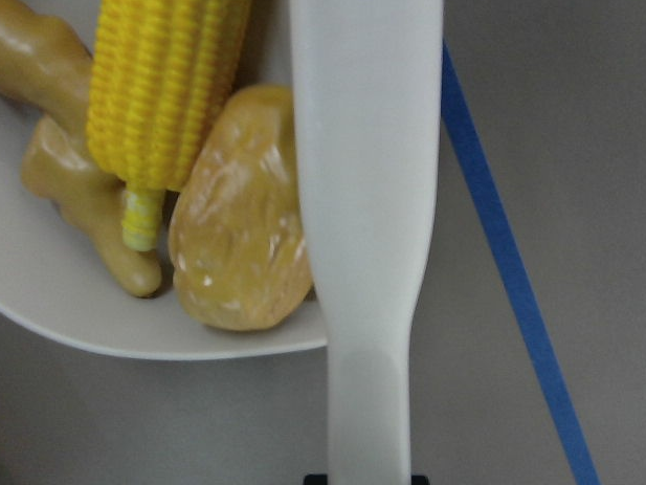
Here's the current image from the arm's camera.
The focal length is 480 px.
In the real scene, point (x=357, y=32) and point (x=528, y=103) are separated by 10.1 cm, point to point.
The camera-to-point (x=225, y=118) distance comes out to 16.9 cm.
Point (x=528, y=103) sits 18.0 cm from the camera.
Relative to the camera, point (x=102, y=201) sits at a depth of 20.0 cm.
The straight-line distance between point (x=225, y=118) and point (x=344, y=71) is 7.2 cm.
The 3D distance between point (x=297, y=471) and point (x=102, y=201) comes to 17.1 cm.
